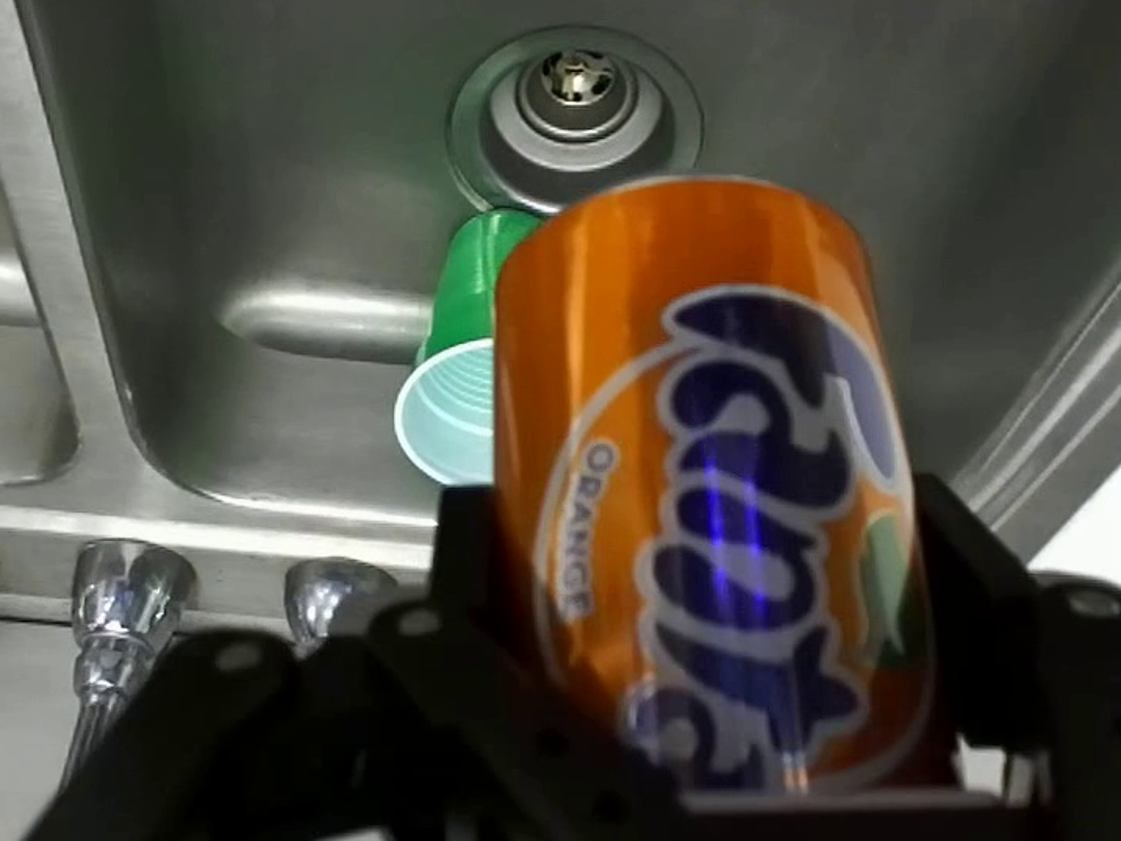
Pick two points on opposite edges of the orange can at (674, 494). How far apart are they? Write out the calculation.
Real size ≈ 5.1 cm
Edge pixels: (499, 516), (909, 466)
Size in pixels = √((909 − 499)² + (516 − 466)²) = 413 px
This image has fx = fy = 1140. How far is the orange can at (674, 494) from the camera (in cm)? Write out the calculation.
Depth = focal length × real size ÷ size in pixels = 1140 × 5.1 ÷ 413 = 14.1 cm
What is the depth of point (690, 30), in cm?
46.5
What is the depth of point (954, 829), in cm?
9.2
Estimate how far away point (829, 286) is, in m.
0.14
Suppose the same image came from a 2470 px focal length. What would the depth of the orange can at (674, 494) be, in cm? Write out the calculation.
Depth = focal length × real size ÷ size in pixels = 2470 × 5.1 ÷ 413 = 30.5 cm
